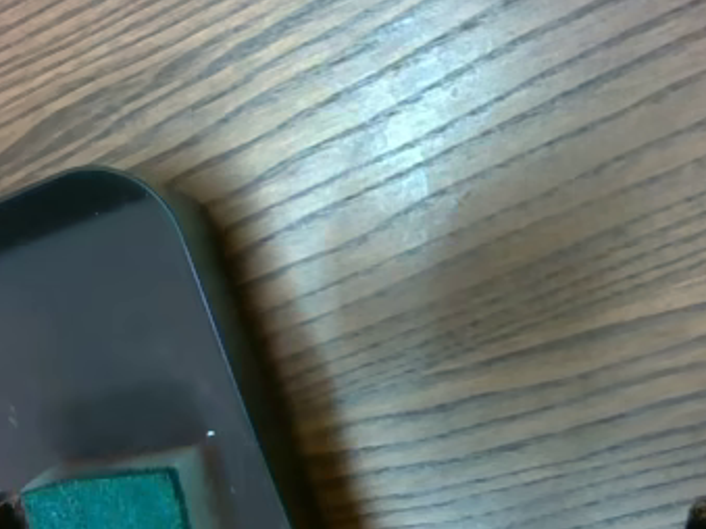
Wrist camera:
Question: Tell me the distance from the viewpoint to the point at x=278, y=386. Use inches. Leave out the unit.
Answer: 8.6

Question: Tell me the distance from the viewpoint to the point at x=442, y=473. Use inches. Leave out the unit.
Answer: 8.4

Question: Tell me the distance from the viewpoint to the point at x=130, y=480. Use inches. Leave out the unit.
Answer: 7.9

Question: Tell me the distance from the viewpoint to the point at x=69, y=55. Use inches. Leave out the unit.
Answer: 8.4

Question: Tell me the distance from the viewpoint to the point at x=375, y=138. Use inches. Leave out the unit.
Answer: 8.0

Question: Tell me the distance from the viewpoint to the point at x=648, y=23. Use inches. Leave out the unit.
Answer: 7.3

